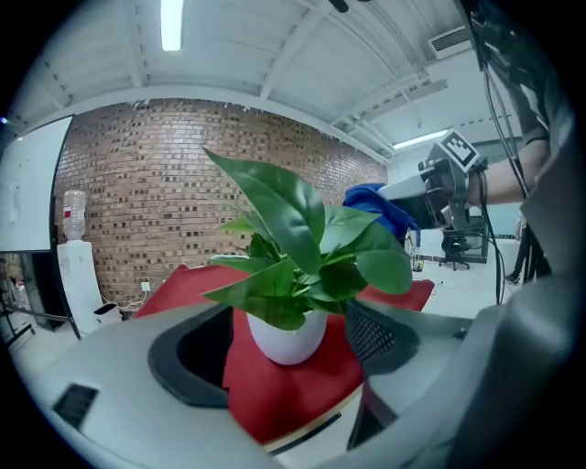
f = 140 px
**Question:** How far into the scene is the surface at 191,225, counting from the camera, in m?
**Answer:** ~1.30 m

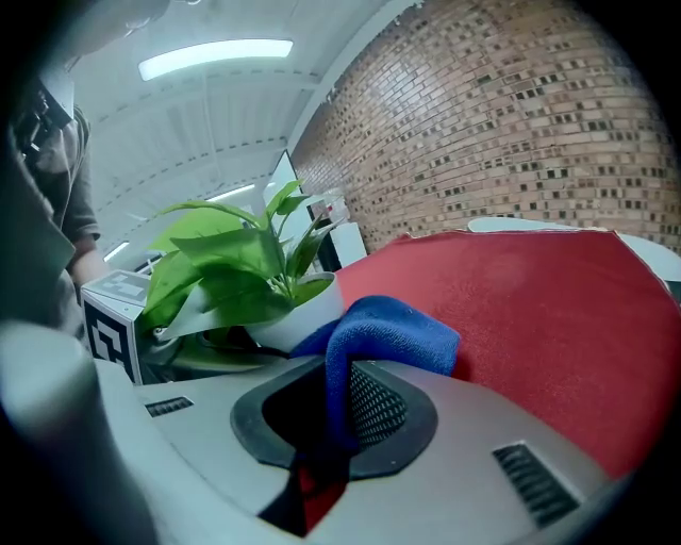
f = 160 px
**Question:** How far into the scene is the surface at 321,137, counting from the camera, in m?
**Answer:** ~2.00 m

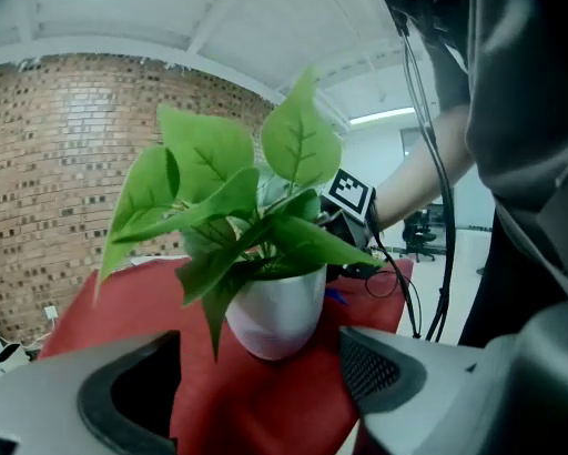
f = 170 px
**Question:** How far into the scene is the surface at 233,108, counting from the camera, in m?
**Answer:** ~1.86 m

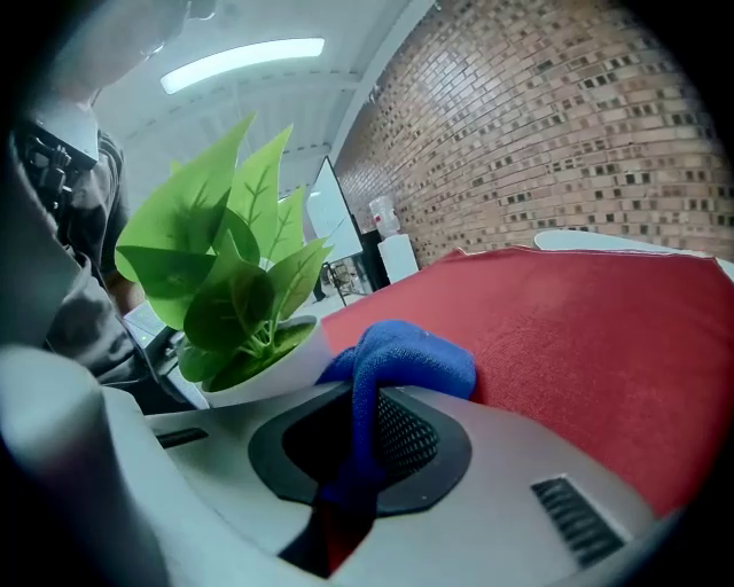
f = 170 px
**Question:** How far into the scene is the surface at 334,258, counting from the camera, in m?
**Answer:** ~2.43 m

